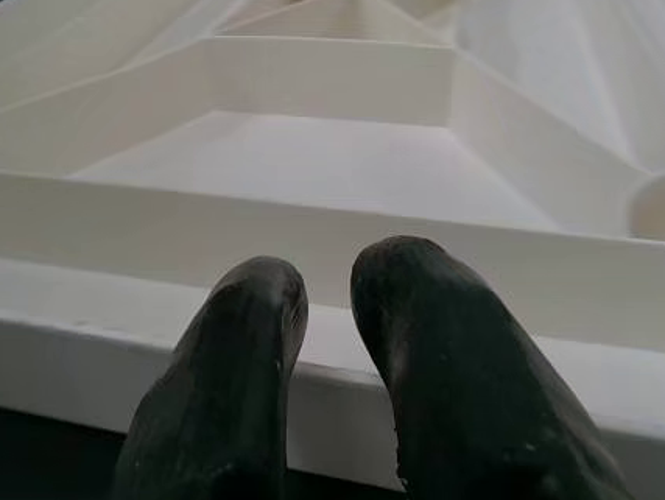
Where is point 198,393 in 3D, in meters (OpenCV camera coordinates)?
(-0.014, 0.015, 0.066)

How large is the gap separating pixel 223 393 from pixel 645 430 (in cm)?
6.5

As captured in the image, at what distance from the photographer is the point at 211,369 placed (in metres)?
0.068

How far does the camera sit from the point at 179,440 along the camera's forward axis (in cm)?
6.2

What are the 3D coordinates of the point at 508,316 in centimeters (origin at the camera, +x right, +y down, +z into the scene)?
(2.0, 0.8, 7.6)

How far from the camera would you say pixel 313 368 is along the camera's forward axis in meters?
0.096

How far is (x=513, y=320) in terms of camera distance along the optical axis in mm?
75

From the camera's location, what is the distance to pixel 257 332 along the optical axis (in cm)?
7.3

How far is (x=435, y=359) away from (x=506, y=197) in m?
0.116

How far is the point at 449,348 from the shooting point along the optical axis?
0.070 metres

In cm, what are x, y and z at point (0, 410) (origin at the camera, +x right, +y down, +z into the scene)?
(-7.3, 3.5, 13.3)

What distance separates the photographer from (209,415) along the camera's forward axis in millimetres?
64

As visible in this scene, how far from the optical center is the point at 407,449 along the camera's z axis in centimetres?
7.0

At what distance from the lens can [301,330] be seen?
88mm

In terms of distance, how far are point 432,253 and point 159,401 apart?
0.043 m
